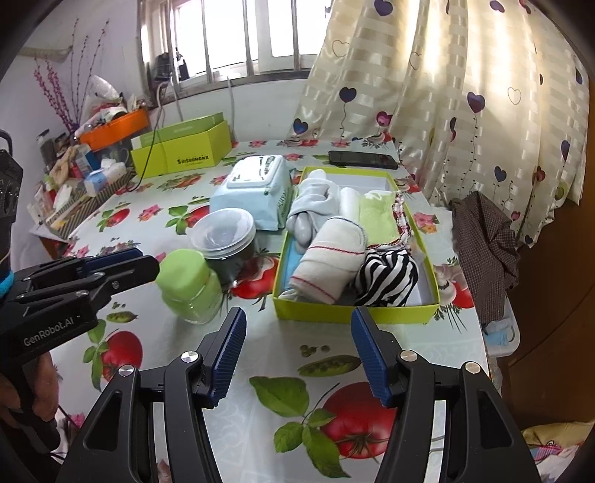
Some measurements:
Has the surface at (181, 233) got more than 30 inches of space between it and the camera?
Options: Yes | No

No

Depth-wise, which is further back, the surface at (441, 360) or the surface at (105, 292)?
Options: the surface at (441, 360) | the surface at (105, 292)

the surface at (441, 360)

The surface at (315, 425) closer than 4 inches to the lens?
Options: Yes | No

No

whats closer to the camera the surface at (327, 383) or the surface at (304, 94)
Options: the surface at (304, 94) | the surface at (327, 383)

the surface at (327, 383)

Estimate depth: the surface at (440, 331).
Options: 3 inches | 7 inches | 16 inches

7 inches

